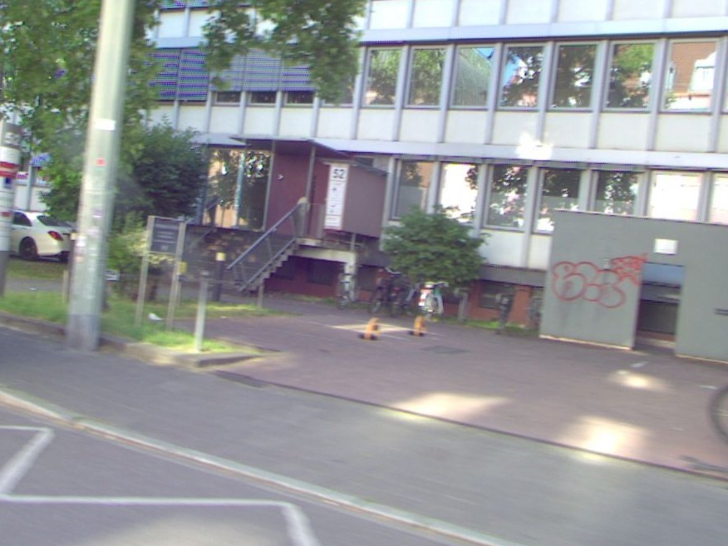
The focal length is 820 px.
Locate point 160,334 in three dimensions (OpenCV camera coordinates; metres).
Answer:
(-2.87, 0.83, 11.36)

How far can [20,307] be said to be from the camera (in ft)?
39.5

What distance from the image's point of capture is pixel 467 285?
958 inches

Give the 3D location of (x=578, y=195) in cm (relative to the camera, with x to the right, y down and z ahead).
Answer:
(713, -250, 2835)

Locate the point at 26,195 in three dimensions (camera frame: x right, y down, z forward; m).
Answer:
(-13.81, -3.05, 32.33)

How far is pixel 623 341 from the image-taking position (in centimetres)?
1969

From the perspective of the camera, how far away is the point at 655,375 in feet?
49.1

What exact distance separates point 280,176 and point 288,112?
2081 millimetres

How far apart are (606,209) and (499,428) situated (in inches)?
614

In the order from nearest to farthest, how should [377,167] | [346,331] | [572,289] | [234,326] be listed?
[234,326], [346,331], [572,289], [377,167]

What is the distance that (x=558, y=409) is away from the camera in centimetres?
974

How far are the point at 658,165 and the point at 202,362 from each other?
15.9 m

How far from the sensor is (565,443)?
8.06 m

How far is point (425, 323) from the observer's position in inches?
797

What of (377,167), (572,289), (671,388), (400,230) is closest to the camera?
(671,388)

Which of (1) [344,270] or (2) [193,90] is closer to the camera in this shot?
(1) [344,270]

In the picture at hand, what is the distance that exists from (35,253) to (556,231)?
15.2m

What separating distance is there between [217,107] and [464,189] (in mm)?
9270

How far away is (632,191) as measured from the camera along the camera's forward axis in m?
26.9

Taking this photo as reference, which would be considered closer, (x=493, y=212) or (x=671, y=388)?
(x=671, y=388)

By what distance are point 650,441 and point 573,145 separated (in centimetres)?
1574

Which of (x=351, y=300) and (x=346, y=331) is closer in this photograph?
(x=346, y=331)

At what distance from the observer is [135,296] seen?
15.7 metres
